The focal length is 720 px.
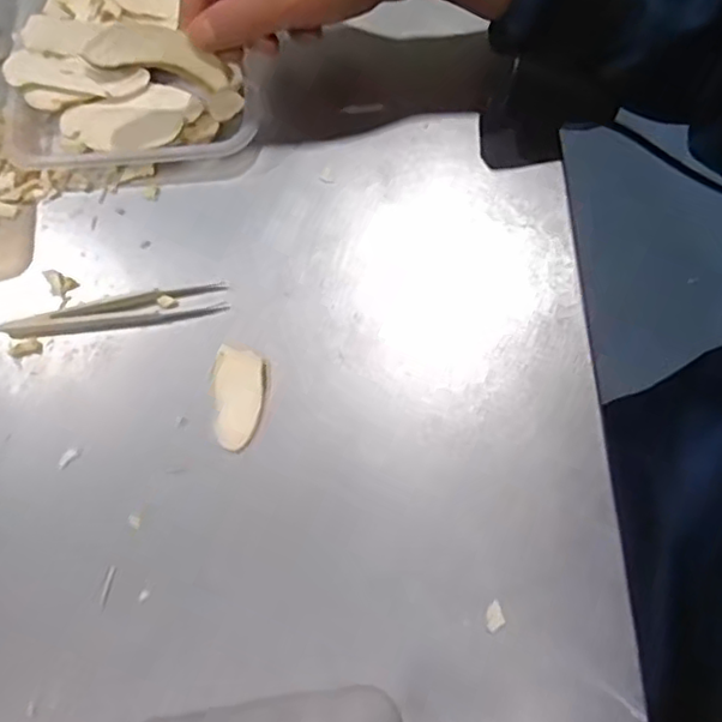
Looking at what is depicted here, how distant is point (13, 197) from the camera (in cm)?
40.6

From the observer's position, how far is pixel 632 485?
452mm

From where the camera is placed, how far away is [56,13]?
41.5cm

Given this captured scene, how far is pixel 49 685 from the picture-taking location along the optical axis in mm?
410

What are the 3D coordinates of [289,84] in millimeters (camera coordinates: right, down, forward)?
(-41, -163, 409)

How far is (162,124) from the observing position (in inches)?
15.45

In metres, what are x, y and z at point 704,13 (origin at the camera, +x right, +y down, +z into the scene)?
(0.168, -0.169, 0.313)

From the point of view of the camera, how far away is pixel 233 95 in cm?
40.0

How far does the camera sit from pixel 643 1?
314 mm

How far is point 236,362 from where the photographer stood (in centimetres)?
37.7

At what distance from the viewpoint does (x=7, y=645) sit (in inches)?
16.17

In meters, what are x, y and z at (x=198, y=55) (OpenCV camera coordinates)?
(-0.080, -0.154, 0.350)
